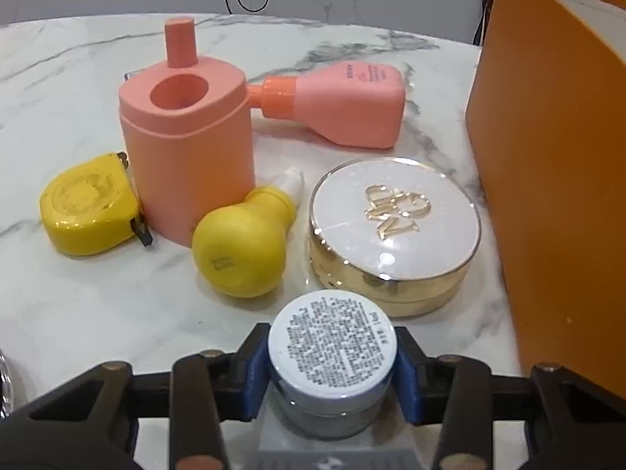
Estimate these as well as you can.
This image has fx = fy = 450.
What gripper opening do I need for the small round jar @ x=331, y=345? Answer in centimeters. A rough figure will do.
The small round jar @ x=331, y=345: about 3 cm.
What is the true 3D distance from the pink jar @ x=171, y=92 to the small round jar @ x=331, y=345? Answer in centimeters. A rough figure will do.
My estimate is 12 cm.
